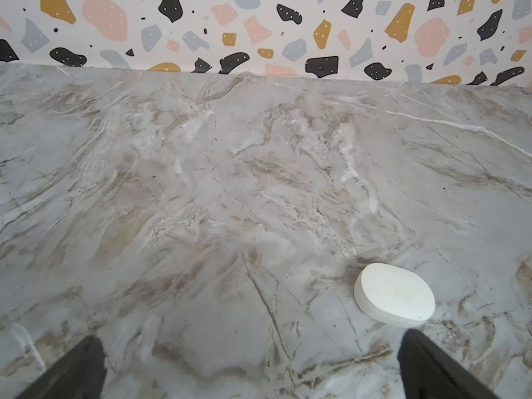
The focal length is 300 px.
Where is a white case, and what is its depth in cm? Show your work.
Location: (393, 294)
Edge pixels: (385, 323), (403, 269)
Size in the image = √((403 − 385)² + (323 − 269)²) = 57 px
Actual size ≈ 4.4 cm
Depth = focal length × actual size ÷ size in the image = 300 × 4.4 ÷ 57 = 23.2 cm
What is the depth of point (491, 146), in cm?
41.2
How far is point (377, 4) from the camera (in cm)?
44.3
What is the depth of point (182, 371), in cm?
21.4
